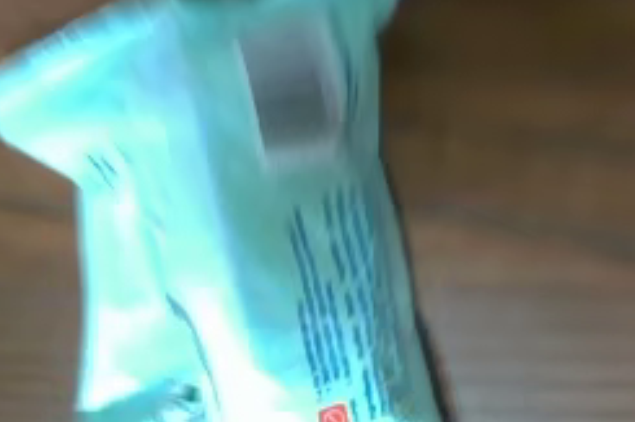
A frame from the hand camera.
- For an observer opposite the camera and looking at it, does the barcode appear to the left of the mint-green pack?
- Yes.
- To list the barcode after the mint-green pack when naming things across the image from one edge to the other, which edge, left or right, do you begin at?
- Left.
